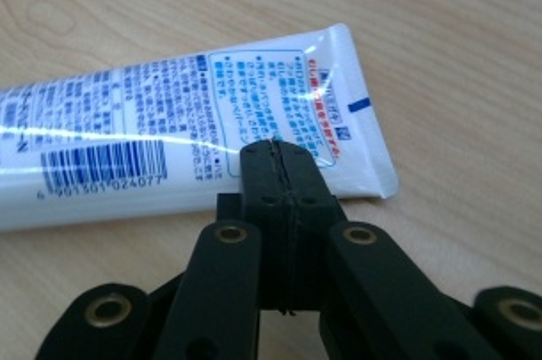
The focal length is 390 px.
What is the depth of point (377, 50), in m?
0.136
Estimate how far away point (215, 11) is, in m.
0.148
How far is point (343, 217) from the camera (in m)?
0.079
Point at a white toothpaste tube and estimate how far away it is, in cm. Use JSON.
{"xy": [107, 144], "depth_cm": 11.2}
